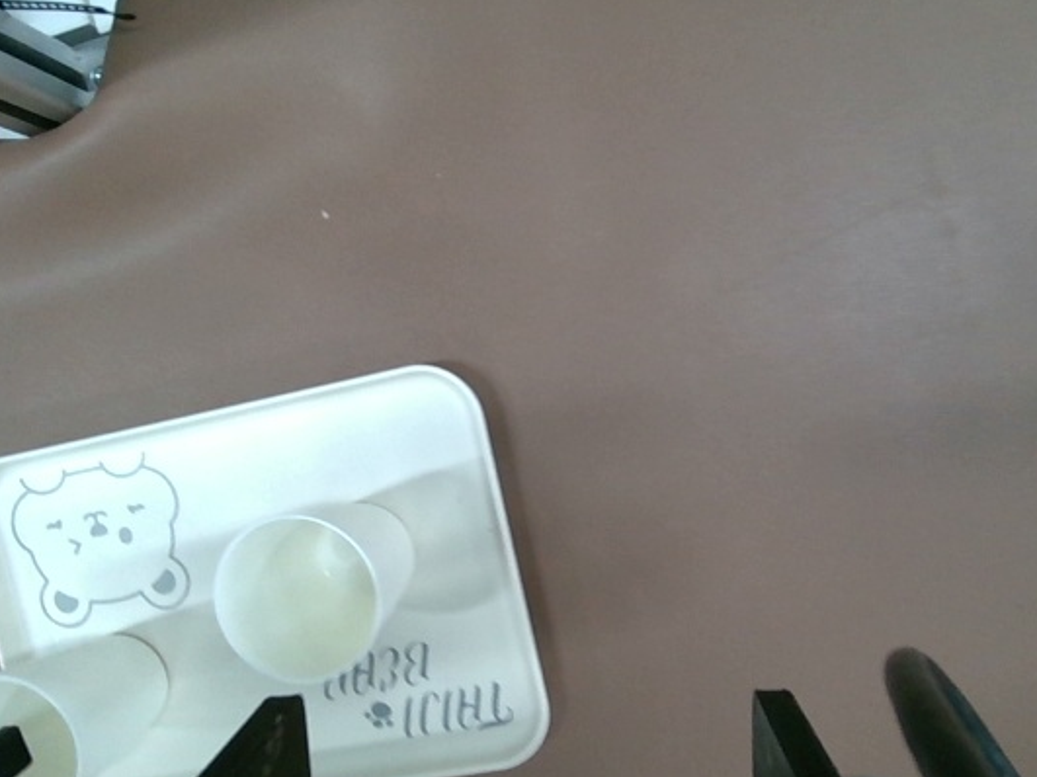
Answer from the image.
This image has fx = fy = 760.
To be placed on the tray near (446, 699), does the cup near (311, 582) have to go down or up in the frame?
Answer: down
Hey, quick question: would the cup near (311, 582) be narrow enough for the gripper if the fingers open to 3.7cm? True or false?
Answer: false
